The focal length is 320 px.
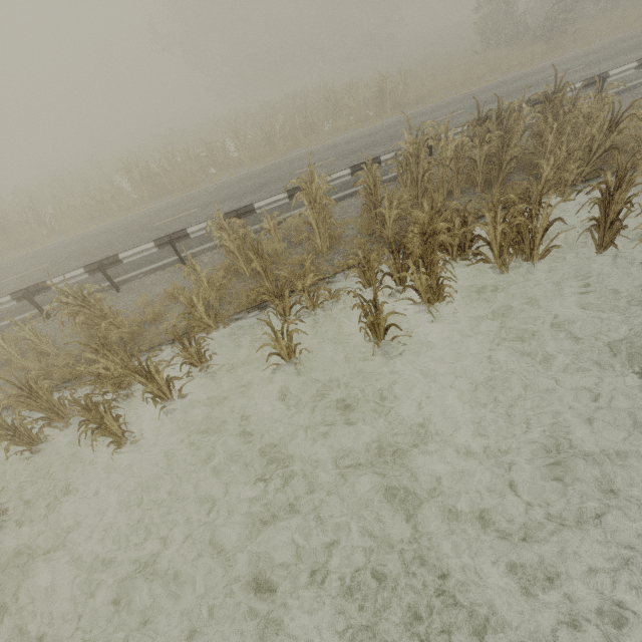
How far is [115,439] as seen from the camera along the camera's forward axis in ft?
17.1

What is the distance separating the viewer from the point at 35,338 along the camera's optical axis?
7.15m

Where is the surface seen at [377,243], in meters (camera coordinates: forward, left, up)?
(7.75, -1.37, 1.88)

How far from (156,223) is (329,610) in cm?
1303

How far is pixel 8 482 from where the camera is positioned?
6051mm

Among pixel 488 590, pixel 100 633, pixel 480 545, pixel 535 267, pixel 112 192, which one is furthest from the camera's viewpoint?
pixel 112 192

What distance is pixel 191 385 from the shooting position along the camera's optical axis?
675 cm

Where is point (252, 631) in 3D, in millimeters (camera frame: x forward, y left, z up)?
(3561, 762, -3444)

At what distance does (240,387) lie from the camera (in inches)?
250

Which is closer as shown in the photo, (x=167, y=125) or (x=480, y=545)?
(x=480, y=545)

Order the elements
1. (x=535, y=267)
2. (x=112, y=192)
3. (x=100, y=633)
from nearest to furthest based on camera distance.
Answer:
(x=100, y=633), (x=535, y=267), (x=112, y=192)

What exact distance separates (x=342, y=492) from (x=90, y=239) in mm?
14318

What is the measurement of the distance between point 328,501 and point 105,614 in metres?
3.09

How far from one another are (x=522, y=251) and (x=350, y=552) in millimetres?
6021

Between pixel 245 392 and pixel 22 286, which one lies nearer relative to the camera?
pixel 245 392

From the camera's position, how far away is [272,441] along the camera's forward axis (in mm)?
5270

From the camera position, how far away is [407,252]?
19.5 feet

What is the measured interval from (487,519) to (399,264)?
4.01 metres

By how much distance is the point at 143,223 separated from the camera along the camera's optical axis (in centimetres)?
1295

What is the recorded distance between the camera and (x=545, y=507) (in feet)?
12.0

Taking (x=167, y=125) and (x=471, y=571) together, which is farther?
(x=167, y=125)

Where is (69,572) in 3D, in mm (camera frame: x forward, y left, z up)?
(4535, 3550, -3550)

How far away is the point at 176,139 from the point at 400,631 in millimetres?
33158
